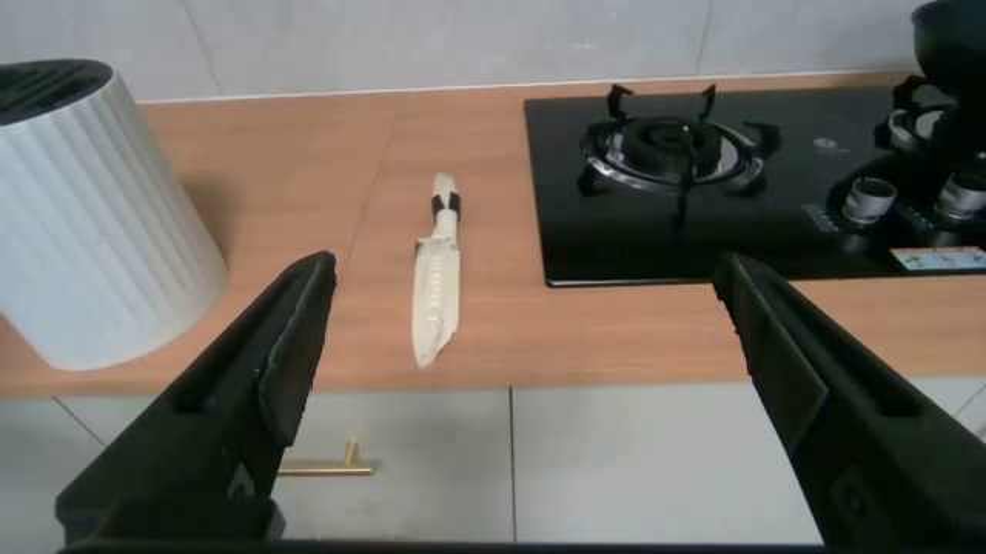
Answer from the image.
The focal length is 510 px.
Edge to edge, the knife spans 3.9 cm.
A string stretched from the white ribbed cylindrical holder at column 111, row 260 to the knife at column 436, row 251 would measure 25.3 cm.
